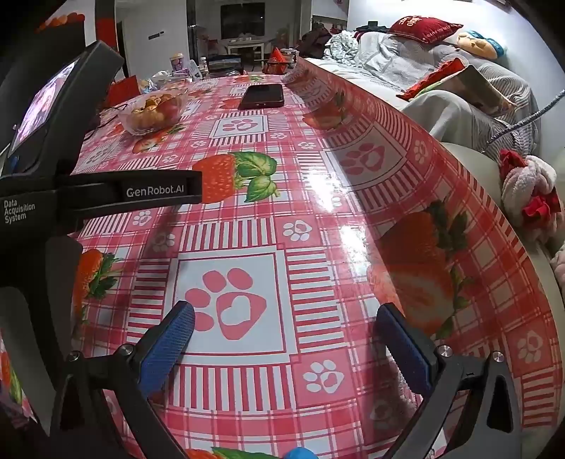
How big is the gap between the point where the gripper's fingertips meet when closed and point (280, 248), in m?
0.034

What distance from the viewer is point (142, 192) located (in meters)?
0.082

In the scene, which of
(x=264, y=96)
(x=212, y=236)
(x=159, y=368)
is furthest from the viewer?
(x=264, y=96)

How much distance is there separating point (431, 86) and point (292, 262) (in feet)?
3.073

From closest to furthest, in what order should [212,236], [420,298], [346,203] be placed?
[420,298] < [212,236] < [346,203]

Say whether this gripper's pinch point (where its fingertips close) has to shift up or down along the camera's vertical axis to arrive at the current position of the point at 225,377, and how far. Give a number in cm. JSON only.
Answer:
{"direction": "down", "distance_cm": 3.0}

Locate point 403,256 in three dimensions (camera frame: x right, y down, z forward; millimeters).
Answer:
(77, 10, 126)

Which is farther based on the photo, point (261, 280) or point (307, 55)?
point (307, 55)

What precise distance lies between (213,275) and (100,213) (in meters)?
0.077

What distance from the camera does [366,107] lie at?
195 mm

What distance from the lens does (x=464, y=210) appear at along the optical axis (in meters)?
0.097

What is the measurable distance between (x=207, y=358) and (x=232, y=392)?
0.85 inches

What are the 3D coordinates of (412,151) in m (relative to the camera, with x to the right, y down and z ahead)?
(0.099, -0.070, 0.138)

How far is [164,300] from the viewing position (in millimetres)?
114

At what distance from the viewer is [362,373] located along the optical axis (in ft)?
0.295

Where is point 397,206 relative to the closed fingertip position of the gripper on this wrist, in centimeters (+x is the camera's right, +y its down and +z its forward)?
(8.3, -6.2, 1.6)

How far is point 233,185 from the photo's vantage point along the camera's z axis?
0.586ft

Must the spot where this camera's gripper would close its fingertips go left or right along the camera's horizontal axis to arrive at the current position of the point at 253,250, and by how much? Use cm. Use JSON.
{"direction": "left", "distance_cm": 2.1}

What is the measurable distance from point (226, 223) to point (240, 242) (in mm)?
21

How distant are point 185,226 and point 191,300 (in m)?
0.060

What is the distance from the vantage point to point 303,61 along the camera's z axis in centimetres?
40.8

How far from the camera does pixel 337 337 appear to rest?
0.103 meters

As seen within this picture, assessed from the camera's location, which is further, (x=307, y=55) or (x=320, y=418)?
(x=307, y=55)

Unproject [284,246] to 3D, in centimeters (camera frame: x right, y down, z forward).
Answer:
(0.0, 0.3, 14.0)

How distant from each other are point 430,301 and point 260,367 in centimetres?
10.0

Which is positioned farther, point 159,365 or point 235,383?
point 235,383

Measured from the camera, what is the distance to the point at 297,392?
0.279 feet
